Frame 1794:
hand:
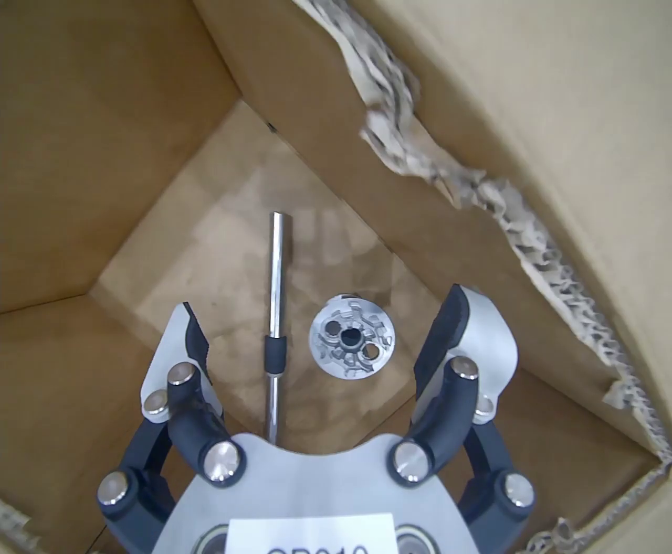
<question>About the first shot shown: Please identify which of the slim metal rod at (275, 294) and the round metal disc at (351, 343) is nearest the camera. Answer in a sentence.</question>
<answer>From the camera's viewpoint, the closer of the slim metal rod at (275, 294) and the round metal disc at (351, 343) is the round metal disc.</answer>
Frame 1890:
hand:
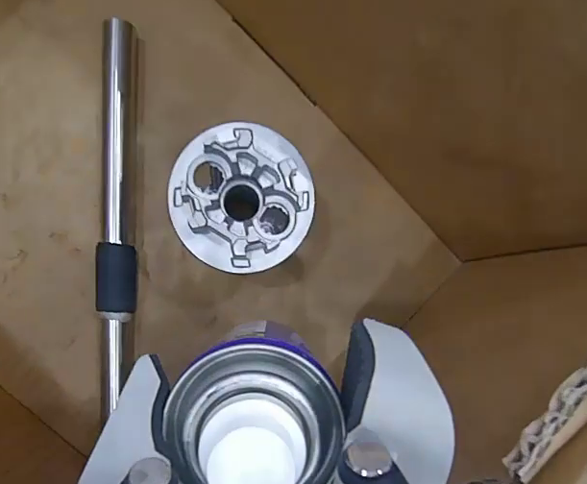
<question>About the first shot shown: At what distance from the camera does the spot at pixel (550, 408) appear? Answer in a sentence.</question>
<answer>The scene depth at the spot at pixel (550, 408) is 14.8 centimeters.</answer>
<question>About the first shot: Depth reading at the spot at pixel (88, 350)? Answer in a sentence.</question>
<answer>The camera sees the spot at pixel (88, 350) at a depth of 18.6 centimeters.</answer>
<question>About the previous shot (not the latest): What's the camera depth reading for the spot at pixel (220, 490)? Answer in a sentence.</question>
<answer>The depth of the spot at pixel (220, 490) is 5.5 centimeters.</answer>
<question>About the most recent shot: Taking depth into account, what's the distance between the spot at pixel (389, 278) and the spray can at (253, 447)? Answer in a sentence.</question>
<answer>A straight line from the spot at pixel (389, 278) to the spray can at (253, 447) would be 17.6 centimeters long.</answer>
